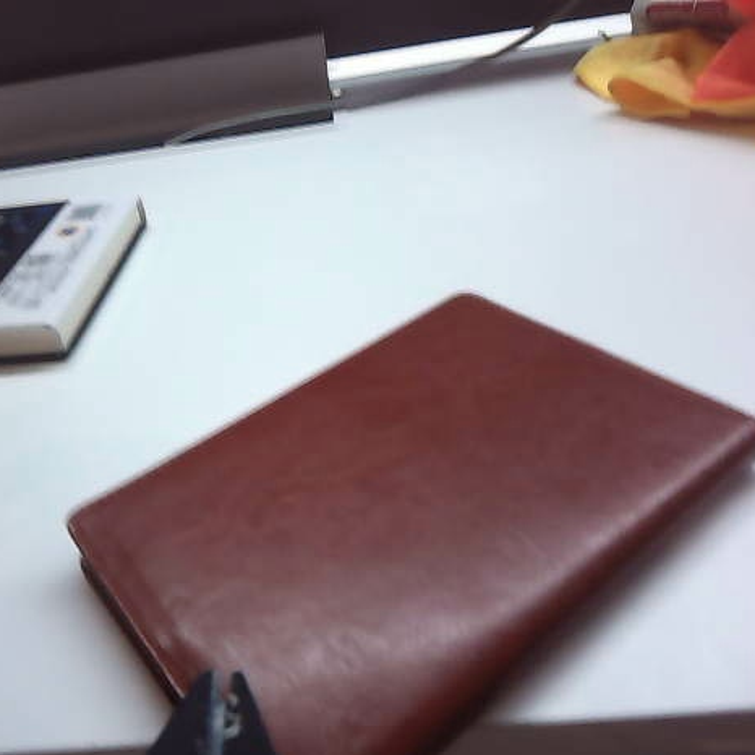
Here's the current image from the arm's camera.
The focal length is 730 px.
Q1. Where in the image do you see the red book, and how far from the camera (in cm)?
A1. [422, 519], 25.0 cm

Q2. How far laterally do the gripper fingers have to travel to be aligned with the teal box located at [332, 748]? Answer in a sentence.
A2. I don't see any teal box in this image.

